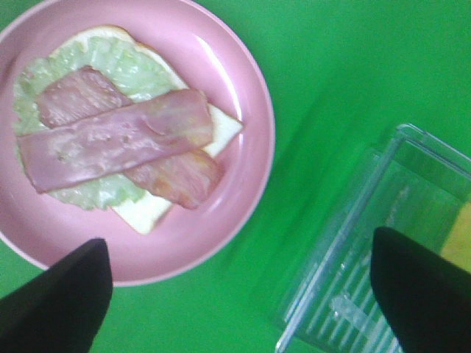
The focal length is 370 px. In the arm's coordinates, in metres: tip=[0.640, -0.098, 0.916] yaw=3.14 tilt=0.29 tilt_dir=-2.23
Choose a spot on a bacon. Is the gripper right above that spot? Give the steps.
Bacon: at (110, 143)
Where the gripper would land: (194, 178)
Error right in the picture ≈ -0.056 m
Error up in the picture ≈ 0.025 m
Picture right, in the arm's axes = (cos(yaw), sin(yaw)) = (cos(3.14), sin(3.14)) = (-1.000, 0.002)
Picture up, in the arm's axes = (-sin(yaw), cos(yaw)) = (-0.002, -1.000)
Move = error right × picture right + error up × picture up = -0.056 × (-1.000, 0.002) + 0.025 × (-0.002, -1.000) = (0.056, -0.025) m
New position = tip + move = (0.640, -0.098) + (0.056, -0.025) = (0.696, -0.123) m
Distance to move = √(0.056² + (-0.025)²) = 0.061 m
Lined up (within 0.02 m)? 0.061 ≥ 0.02, so no
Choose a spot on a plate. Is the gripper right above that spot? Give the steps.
Plate: at (43, 228)
Where the gripper would land: (194, 178)
Error right in the picture ≈ -0.105 m
Error up in the picture ≈ -0.035 m
Picture right, in the arm's axes = (cos(yaw), sin(yaw)) = (cos(3.14), sin(3.14)) = (-1.000, 0.002)
Picture up, in the arm's axes = (-sin(yaw), cos(yaw)) = (-0.002, -1.000)
Move = error right × picture right + error up × picture up = -0.105 × (-1.000, 0.002) + (-0.035) × (-0.002, -1.000) = (0.105, 0.035) m
New position = tip + move = (0.640, -0.098) + (0.105, 0.035) = (0.745, -0.063) m
Distance to move = √(0.105² + 0.035²) = 0.111 m
Lined up (within 0.02 m)? 0.111 ≥ 0.02, so no
